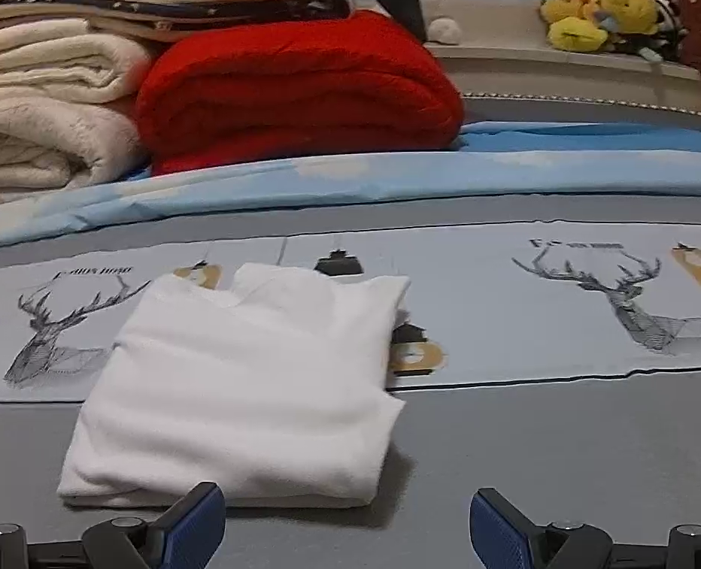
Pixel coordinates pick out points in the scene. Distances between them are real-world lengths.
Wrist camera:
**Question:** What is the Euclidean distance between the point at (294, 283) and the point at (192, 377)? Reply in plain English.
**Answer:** Around 14.8 centimetres.

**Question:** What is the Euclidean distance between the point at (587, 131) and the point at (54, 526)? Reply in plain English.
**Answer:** Around 112.9 centimetres.

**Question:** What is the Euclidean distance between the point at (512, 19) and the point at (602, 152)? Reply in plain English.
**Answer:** Around 133.1 centimetres.

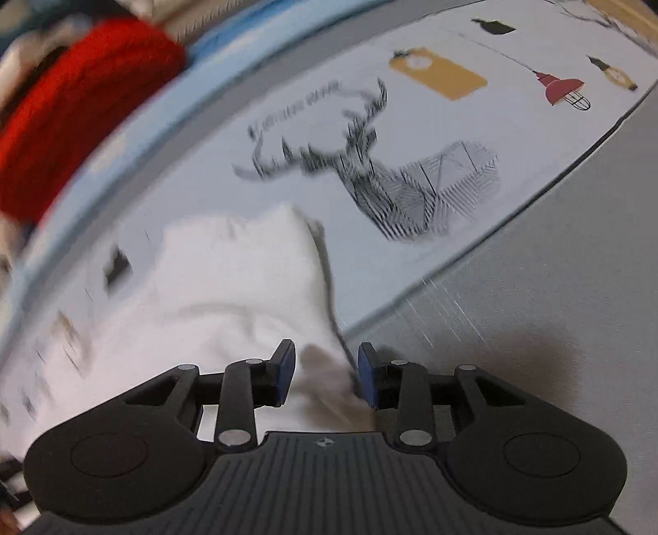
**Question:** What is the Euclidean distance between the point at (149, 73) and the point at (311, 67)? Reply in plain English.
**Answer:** Around 37.3 centimetres.

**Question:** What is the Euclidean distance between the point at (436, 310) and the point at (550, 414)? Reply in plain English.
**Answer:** Around 12.9 centimetres.

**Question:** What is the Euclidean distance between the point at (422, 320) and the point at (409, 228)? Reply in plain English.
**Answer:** Around 6.7 centimetres.

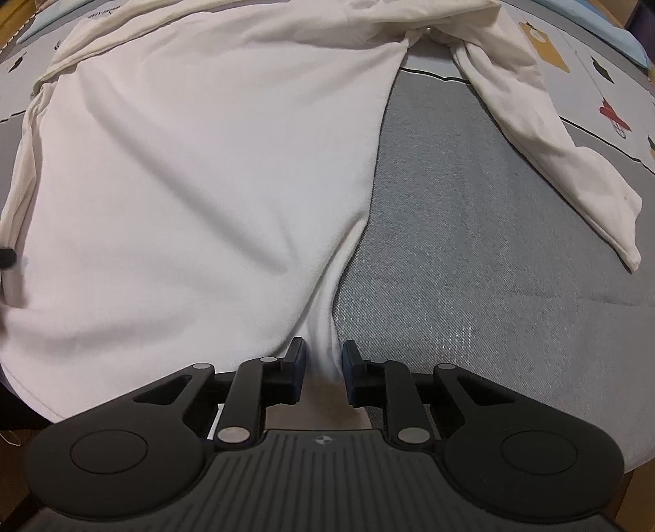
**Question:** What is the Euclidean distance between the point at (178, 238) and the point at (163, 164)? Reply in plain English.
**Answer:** Around 6.2 centimetres.

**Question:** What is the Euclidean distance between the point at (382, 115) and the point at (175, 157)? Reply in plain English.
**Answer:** Around 15.6 centimetres.

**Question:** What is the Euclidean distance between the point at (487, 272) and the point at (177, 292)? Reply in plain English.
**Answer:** Around 19.2 centimetres.

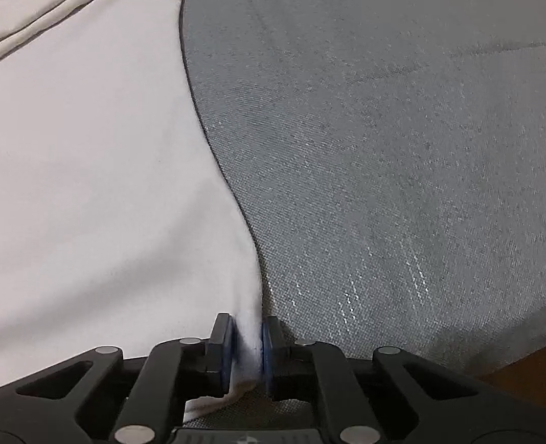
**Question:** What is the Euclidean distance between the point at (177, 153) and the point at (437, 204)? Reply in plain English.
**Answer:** Around 13.8 centimetres.

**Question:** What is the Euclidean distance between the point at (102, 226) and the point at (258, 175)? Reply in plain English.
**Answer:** Around 8.8 centimetres.

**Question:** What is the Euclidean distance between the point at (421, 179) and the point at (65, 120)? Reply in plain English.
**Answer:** Around 21.9 centimetres.

